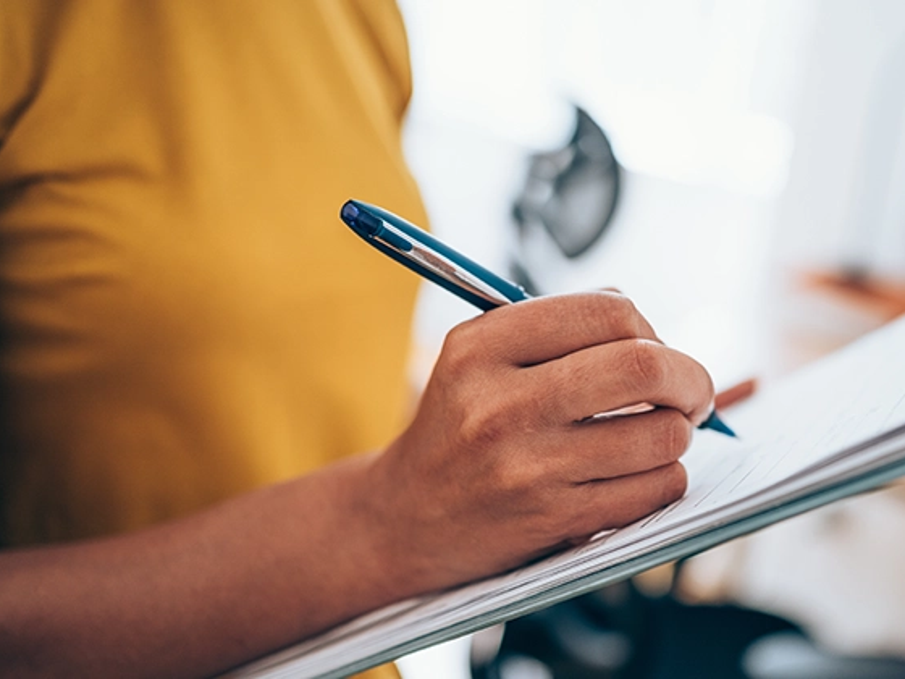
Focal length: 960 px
What's the real length of the blue pen at (446,269), longest dimension? Answer: Around 148 mm
Width of the blue pen at (446,269) please. Answer: Around 12 mm
Along whichever side is longest, how long is the pen clip at (443,267)? Answer: Around 49 mm
the depth at the pen clip at (443,267)? Answer: Around 317 mm
